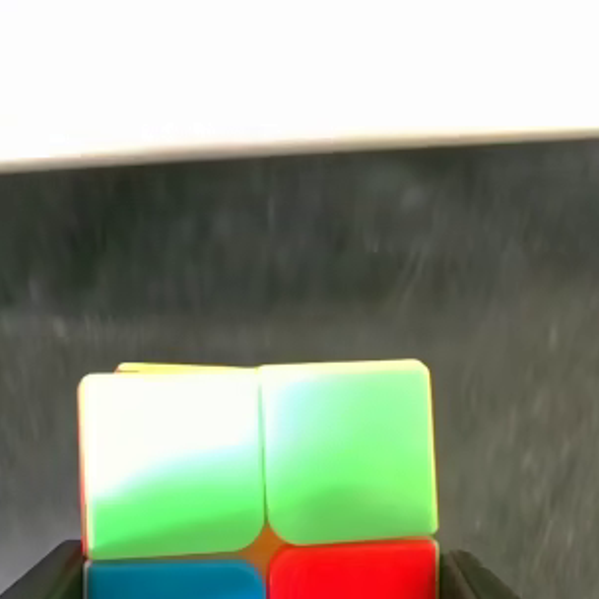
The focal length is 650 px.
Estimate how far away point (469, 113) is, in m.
0.18
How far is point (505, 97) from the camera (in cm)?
18.0
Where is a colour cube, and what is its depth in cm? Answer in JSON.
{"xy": [259, 469], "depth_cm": 8.6}
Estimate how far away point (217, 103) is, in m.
0.17
